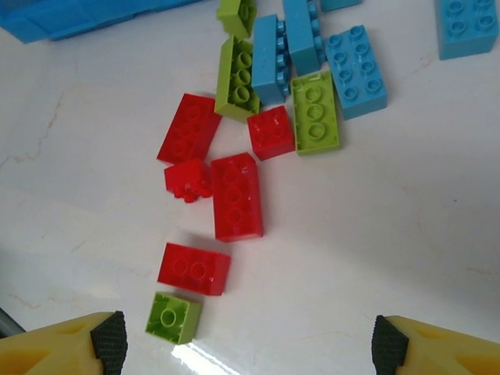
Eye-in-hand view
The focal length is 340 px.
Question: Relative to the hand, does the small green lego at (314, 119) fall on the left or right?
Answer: Right

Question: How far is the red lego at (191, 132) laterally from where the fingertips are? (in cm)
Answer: Left by 4.9 centimeters

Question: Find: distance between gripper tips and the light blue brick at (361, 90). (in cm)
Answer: Approximately 20.7 centimeters

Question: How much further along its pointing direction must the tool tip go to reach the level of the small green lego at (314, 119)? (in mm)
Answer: Approximately 193 millimeters

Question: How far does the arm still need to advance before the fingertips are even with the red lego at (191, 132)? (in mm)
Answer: Approximately 216 millimeters

